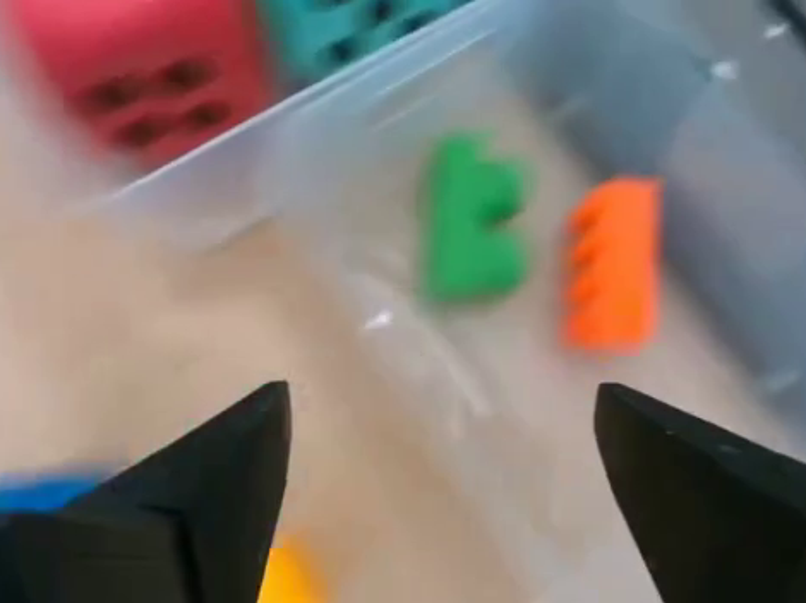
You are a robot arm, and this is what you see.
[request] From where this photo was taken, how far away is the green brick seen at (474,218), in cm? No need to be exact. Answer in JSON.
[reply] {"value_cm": 24}
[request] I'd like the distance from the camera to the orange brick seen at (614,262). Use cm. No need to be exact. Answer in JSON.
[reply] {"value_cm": 24}
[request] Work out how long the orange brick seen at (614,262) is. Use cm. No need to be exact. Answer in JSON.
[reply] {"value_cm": 7}
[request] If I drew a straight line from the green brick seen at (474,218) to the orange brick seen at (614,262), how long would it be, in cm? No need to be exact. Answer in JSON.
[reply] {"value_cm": 6}
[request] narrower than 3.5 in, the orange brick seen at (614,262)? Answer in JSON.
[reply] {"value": true}
